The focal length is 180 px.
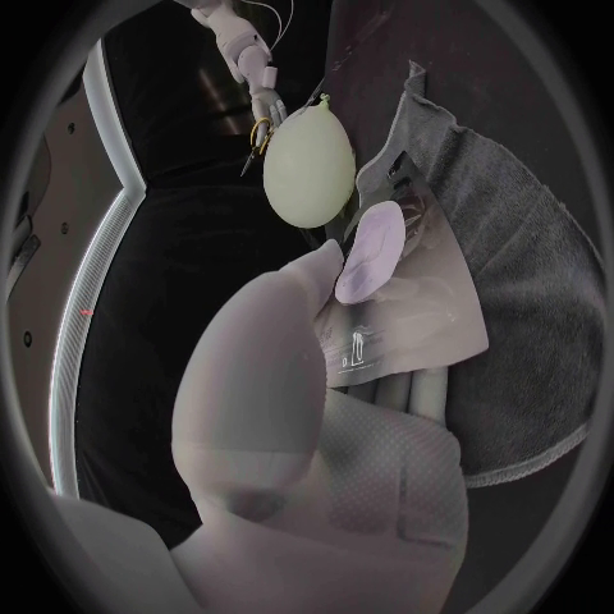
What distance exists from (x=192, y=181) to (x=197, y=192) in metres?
0.158

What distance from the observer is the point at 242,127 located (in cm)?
94.4

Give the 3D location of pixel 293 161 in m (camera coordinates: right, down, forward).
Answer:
(-0.022, -0.174, 0.227)

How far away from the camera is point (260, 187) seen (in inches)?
39.40

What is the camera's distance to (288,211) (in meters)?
0.276

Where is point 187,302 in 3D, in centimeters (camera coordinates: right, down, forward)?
(-59.1, -1.7, 73.2)

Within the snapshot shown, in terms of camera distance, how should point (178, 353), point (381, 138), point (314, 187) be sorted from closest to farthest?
point (381, 138) < point (314, 187) < point (178, 353)

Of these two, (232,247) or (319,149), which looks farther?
(232,247)

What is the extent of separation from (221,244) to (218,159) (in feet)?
2.388

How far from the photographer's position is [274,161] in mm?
237

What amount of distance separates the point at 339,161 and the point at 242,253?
0.715 metres

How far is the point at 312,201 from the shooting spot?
0.847 ft

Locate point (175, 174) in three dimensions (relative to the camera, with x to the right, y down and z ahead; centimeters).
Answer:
(-110.9, -88.8, 104.8)

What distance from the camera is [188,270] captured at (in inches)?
31.17

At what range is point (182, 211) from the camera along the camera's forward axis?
942mm

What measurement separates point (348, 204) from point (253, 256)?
63.0 cm

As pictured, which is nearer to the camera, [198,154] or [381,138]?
[381,138]

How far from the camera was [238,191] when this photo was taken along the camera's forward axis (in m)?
0.997

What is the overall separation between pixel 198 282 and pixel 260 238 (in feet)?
1.200

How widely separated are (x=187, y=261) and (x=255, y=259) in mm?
402

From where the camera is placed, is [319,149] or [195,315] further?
[195,315]

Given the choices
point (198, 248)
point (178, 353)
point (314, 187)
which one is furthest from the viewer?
point (198, 248)

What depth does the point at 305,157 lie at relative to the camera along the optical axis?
22.2 centimetres
